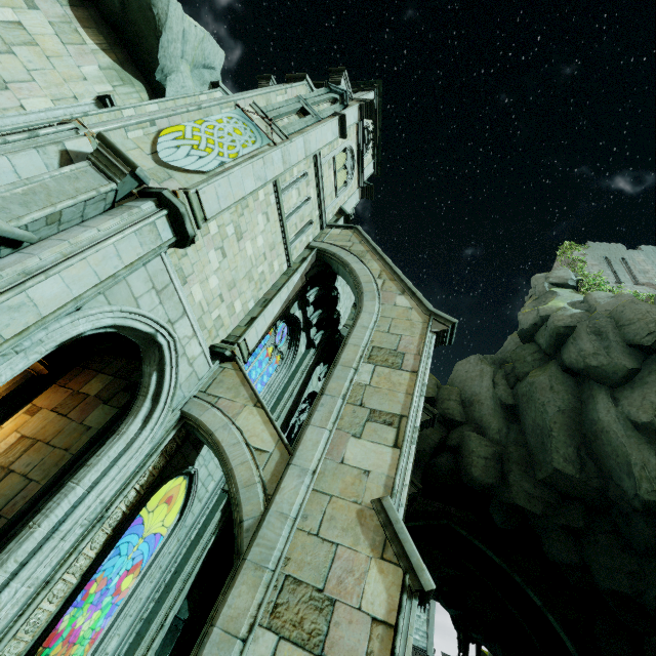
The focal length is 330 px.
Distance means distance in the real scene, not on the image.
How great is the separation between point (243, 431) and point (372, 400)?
2.93 meters

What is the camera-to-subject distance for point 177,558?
8.88 m

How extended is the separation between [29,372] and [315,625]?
10000 mm

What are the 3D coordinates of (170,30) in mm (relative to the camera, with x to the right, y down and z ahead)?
(-5445, -10305, 11352)

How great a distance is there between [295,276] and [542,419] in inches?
491

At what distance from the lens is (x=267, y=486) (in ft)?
20.2

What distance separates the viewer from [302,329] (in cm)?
1455

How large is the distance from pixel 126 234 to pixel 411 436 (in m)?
6.50

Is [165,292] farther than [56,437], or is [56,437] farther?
[56,437]

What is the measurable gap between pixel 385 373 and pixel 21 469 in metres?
8.84

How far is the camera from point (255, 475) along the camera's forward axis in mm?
6328

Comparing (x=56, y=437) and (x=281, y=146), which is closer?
(x=56, y=437)

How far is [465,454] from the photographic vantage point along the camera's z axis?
16469 mm

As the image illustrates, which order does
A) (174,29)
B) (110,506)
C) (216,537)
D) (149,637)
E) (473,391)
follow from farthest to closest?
(473,391) > (174,29) > (216,537) > (149,637) > (110,506)

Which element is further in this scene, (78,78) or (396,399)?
(78,78)

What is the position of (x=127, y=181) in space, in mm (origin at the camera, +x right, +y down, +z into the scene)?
(-3673, -2677, 6012)

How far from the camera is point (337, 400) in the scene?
743 cm

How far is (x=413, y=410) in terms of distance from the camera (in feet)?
23.5

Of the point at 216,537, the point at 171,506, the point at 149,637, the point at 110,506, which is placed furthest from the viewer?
the point at 171,506

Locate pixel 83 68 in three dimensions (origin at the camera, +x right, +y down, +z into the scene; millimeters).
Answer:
(-7733, -8219, 10375)

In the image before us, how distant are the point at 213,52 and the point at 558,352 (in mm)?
20995

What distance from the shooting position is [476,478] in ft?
50.9

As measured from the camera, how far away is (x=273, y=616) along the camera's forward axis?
4676 millimetres
